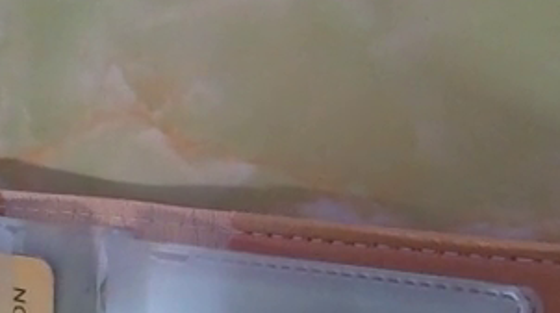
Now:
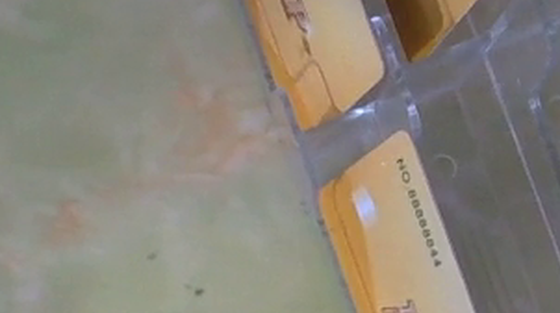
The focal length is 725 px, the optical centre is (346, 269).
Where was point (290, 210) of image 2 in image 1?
out of view
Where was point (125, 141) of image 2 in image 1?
out of view
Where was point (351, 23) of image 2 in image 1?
out of view
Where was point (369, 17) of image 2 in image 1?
out of view
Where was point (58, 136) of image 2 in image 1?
out of view
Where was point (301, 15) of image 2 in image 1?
out of view
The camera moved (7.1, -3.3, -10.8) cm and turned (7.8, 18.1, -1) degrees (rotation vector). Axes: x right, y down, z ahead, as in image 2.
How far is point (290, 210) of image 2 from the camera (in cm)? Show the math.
Match in image 1: out of view, so can't triangulate
Depth by eye ≈ 20.2 cm
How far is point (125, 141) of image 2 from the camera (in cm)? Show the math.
Match in image 1: out of view, so can't triangulate
Depth by eye ≈ 20.5 cm
